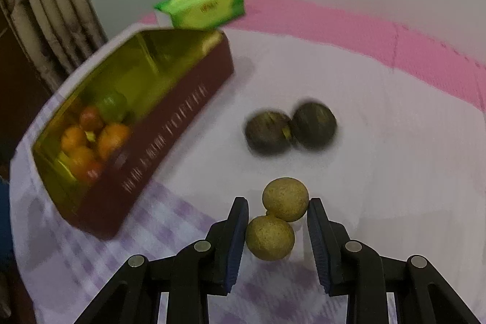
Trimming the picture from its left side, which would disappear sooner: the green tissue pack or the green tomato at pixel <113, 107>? The green tomato
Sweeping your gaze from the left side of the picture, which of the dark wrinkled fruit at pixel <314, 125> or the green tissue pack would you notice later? The dark wrinkled fruit
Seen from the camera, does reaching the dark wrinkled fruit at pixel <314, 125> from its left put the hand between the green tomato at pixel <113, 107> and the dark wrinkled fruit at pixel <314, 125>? Yes
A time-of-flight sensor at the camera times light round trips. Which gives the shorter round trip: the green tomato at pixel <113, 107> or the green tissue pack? The green tomato
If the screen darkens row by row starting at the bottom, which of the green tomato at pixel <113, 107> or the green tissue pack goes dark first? The green tomato
